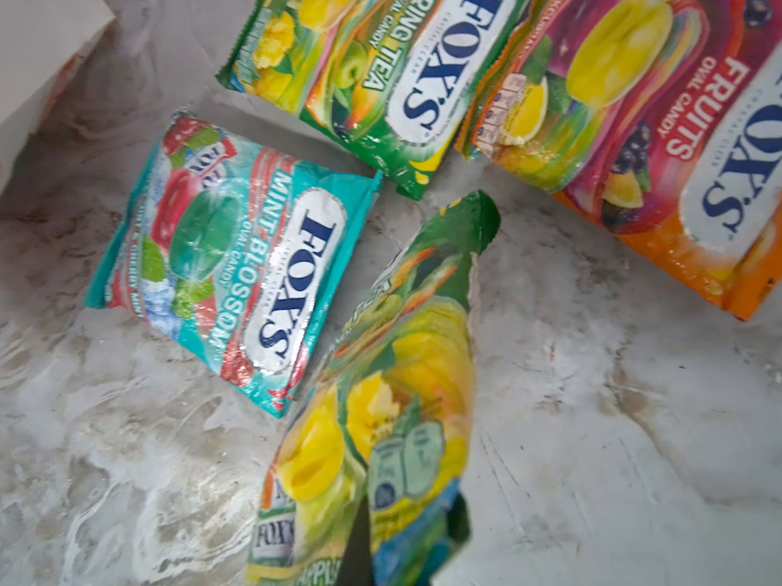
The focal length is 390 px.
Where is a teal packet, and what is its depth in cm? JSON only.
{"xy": [228, 255], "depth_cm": 21.8}
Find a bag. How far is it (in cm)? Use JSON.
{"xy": [697, 99], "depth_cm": 17.4}
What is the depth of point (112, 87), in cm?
28.7
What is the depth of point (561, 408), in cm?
20.1
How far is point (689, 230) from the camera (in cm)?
17.4
